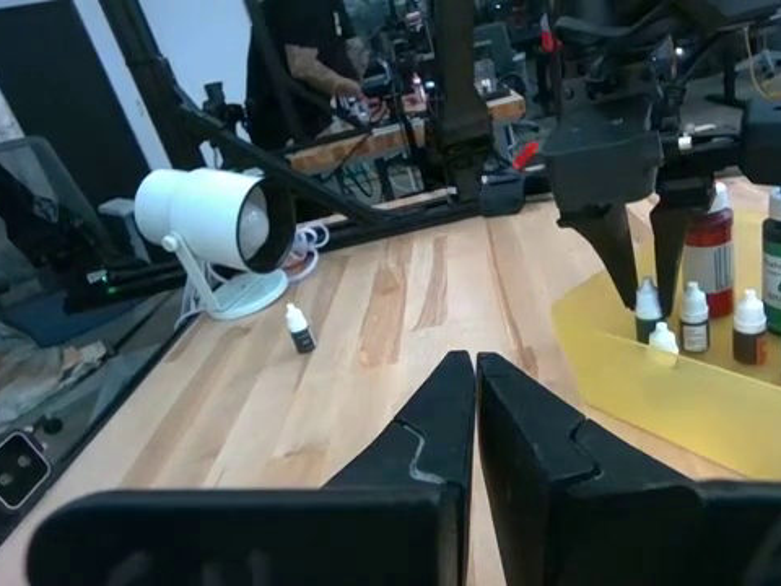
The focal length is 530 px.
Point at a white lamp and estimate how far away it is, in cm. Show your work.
Location: (200, 209)
Edge pixels: (173, 169), (277, 298)
Size in the image = √((277 - 173)² + (298 - 169)²) = 166 px
Actual size ≈ 18.5 cm
Depth = focal length · actual size / size in the image = 530 · 18.5 / 166 = 59.1 cm
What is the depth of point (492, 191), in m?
0.335
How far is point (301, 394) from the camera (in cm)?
43.7
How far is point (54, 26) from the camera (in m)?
2.589
